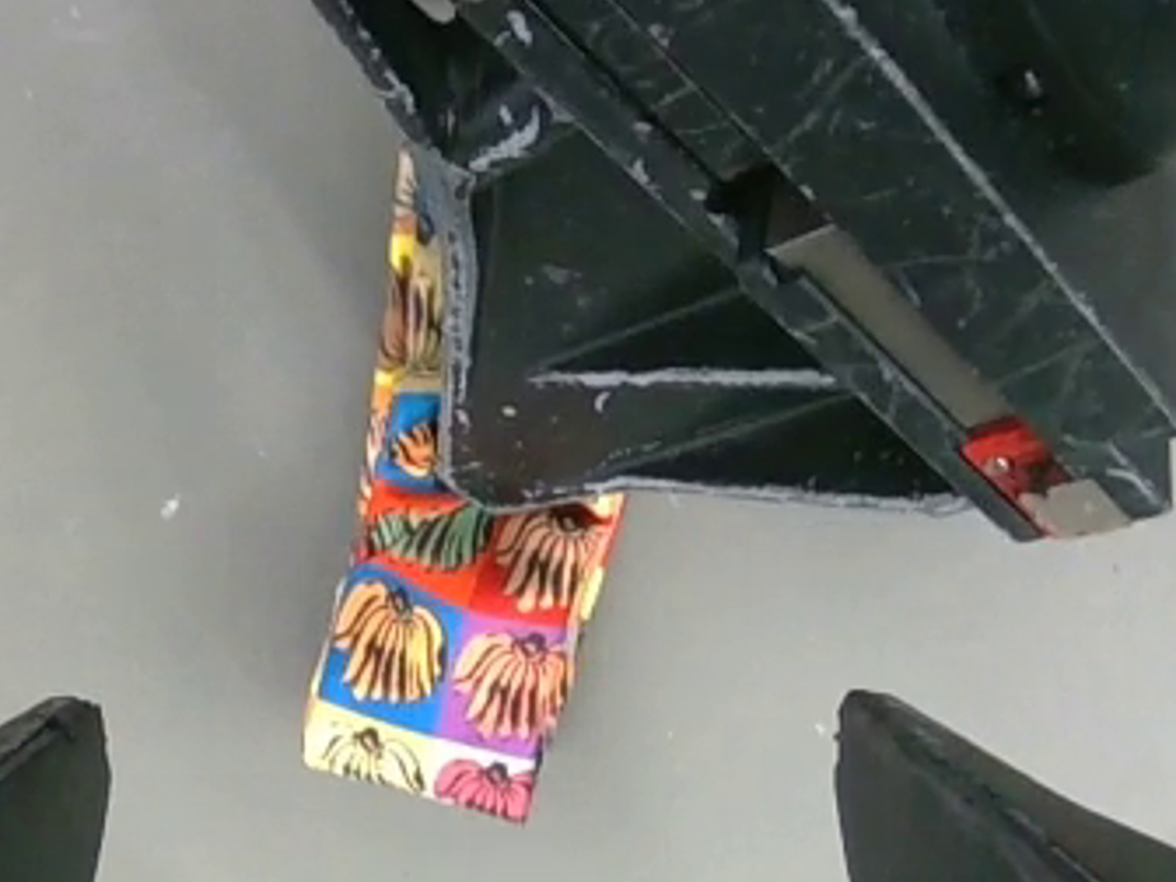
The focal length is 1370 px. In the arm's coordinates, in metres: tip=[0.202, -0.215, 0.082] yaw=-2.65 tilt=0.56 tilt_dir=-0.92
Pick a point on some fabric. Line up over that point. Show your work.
Fabric: at (446, 673)
Going straight down, the gripper lands at: (503, 587)
Error right in the picture ≈ -0.008 m
Error up in the picture ≈ -0.013 m
Picture right, in the arm's axes = (cos(yaw), sin(yaw)) = (cos(-2.65), sin(-2.65)) = (-0.882, -0.472)
Picture up, in the arm's axes = (-sin(yaw), cos(yaw)) = (0.472, -0.882)
Move = error right * picture right + error up * picture up = -0.008 * (-0.882, -0.472) + (-0.013) * (0.472, -0.882) = (0.001, 0.015) m
Goal = tip + move = (0.202, -0.215) + (0.001, 0.015) = (0.203, -0.200) m
Distance to move = sqrt(0.001^2 + 0.015^2) = 0.015 m
Already lined up (within 0.02 m)? 0.015 < 0.02, so yes
